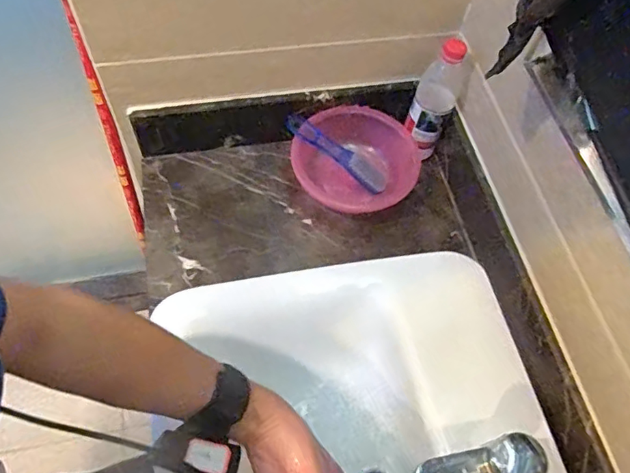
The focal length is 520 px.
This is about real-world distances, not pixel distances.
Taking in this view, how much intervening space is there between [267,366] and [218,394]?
0.24 m

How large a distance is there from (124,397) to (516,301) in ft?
1.72

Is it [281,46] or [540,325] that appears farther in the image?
[281,46]

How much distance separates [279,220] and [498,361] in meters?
0.38

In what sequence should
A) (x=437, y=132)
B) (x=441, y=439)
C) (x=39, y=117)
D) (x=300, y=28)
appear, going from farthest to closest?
(x=39, y=117) > (x=437, y=132) > (x=300, y=28) > (x=441, y=439)

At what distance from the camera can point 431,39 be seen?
786 millimetres

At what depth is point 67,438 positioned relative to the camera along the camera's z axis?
48.38 inches

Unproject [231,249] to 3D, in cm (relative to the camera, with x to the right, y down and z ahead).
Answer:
(-12.7, 2.0, 79.9)

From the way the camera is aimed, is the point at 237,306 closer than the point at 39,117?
Yes

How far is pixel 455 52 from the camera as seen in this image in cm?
72.3

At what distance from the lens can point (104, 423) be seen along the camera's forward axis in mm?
1244

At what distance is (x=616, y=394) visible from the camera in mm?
566

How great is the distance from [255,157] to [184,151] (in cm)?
11.8

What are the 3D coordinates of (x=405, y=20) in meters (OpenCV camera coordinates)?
(0.130, -0.310, 0.749)

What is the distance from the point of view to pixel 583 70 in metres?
0.47

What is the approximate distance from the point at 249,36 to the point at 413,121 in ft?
0.93

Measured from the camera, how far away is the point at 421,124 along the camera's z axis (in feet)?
2.70

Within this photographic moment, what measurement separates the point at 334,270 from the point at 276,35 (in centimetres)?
34.5

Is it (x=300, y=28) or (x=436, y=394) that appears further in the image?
(x=300, y=28)

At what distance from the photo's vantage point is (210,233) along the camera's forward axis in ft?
2.65

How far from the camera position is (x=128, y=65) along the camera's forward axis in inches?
28.79

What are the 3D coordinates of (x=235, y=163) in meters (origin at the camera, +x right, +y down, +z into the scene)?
(-0.132, -0.121, 0.865)

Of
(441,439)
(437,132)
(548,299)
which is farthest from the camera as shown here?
(437,132)
